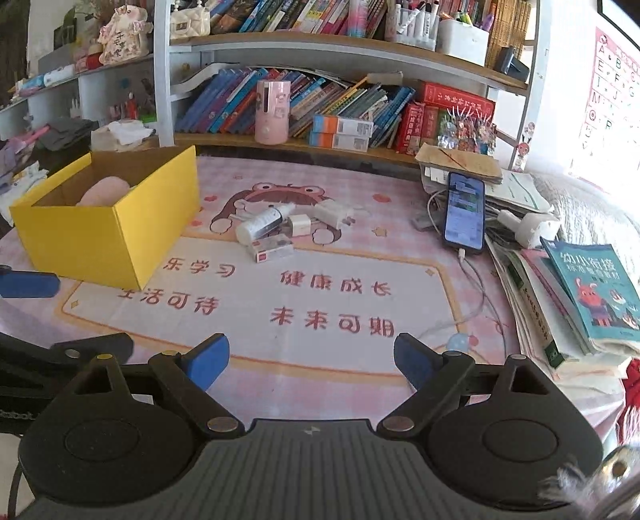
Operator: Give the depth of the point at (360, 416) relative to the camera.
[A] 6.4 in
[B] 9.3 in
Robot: B
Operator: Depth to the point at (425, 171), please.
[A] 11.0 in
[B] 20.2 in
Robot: B
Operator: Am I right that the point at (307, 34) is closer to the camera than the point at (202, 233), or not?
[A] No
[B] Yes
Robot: A
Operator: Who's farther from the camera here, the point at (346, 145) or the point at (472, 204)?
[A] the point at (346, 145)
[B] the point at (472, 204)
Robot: A
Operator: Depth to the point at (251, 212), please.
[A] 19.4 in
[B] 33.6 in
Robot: A
